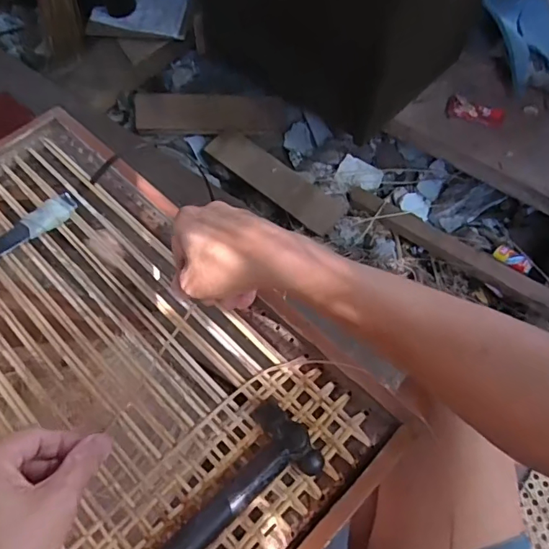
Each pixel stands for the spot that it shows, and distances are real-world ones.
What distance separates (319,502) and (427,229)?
89.9cm

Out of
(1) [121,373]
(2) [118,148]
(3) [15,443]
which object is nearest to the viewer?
(3) [15,443]

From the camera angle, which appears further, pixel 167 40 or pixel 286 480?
pixel 167 40

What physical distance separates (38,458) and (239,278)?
0.593ft

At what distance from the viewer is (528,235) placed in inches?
47.38

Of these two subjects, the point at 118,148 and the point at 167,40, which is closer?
the point at 118,148

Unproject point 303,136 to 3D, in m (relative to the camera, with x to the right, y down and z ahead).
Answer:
(0.081, -0.392, 1.371)

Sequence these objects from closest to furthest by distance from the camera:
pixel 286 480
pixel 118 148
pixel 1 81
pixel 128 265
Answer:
pixel 286 480, pixel 128 265, pixel 118 148, pixel 1 81

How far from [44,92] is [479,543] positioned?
133.4 cm

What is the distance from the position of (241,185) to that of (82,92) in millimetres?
500

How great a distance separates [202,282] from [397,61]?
2.841 ft

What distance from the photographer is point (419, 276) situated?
43.45 inches

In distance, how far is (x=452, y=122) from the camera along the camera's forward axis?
1.194 meters

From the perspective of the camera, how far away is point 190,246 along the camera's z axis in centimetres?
34.0

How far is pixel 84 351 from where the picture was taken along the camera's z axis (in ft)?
1.268

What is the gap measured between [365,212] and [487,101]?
0.428 metres

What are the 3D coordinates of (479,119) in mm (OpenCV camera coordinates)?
(509, -385, 1195)

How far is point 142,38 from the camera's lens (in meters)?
1.359

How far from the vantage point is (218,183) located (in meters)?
1.273

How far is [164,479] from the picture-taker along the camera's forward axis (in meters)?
0.337

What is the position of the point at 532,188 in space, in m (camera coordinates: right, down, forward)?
(0.583, -0.193, 1.085)

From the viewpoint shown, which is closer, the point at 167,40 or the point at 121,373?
the point at 121,373

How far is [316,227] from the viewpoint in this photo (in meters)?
1.161
